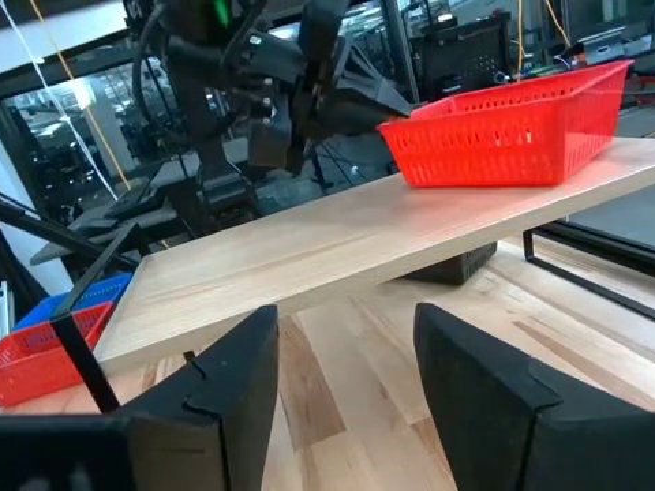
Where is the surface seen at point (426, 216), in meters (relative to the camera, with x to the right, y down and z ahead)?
(0.068, -0.020, 0.311)

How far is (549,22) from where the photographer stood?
2979mm

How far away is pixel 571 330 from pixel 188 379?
40.9 cm

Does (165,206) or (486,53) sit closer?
(165,206)

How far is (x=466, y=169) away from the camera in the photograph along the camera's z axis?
1.112ft

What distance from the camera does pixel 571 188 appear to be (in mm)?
288

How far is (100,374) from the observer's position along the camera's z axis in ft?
0.654

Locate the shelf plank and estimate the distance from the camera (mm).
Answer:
(384, 253), 270 mm

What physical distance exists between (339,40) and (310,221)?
0.494ft

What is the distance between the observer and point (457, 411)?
8.3cm

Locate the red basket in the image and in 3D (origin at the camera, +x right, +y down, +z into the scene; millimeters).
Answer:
(506, 130), at (120, -77, 303)

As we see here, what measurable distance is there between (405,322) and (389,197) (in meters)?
0.161

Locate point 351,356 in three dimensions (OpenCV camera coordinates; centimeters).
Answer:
(2.3, 11.0, 44.3)

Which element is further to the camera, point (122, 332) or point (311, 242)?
point (311, 242)

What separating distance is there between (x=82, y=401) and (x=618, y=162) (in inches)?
22.51

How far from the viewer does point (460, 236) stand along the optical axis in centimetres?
26.6

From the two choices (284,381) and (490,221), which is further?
(284,381)

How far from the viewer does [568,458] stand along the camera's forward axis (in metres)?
0.055

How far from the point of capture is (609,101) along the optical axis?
0.322 metres
